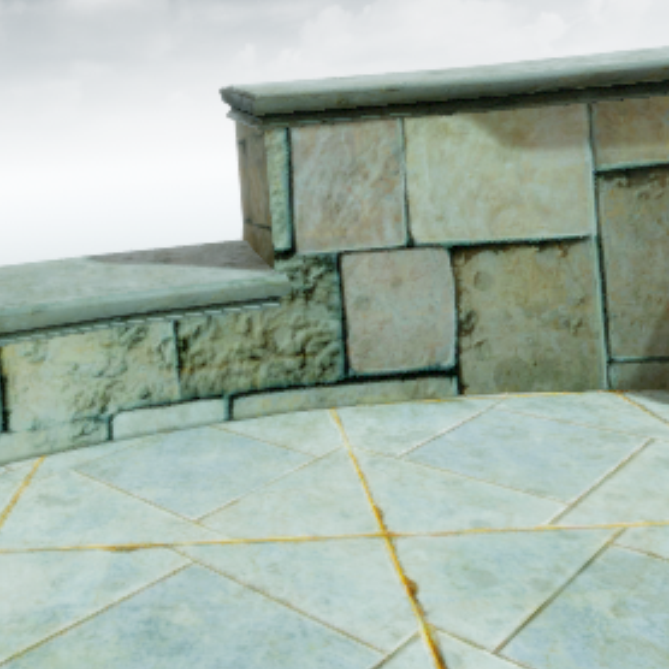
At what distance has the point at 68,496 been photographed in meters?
2.76

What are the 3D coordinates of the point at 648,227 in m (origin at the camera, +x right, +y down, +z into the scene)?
(1.32, -0.50, 3.68)

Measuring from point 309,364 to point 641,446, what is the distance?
129 cm

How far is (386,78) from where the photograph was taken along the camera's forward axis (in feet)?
12.1

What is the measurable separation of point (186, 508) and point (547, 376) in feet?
6.21

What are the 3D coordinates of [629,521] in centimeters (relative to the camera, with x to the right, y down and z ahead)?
(82, 51, 262)

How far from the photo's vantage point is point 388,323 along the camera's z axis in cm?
366

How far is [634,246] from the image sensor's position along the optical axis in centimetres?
370

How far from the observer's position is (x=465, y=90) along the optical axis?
136 inches

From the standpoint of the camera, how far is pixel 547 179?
3632 mm

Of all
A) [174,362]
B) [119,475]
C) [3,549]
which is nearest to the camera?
[3,549]

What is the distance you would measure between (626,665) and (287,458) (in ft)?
4.61

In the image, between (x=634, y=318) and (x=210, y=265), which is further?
(x=634, y=318)

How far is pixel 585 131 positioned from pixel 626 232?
1.56 ft

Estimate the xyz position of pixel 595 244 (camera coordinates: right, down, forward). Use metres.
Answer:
(1.11, -0.43, 3.70)

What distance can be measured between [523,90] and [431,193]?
593 mm

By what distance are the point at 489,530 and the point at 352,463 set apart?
2.10 ft

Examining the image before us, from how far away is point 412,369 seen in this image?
3.74m

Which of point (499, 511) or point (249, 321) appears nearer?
point (499, 511)

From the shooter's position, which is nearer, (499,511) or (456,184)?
(499,511)

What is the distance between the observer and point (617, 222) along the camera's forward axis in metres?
3.67

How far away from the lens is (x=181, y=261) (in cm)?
360

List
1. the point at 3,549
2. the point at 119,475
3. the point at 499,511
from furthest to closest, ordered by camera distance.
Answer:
the point at 119,475, the point at 499,511, the point at 3,549
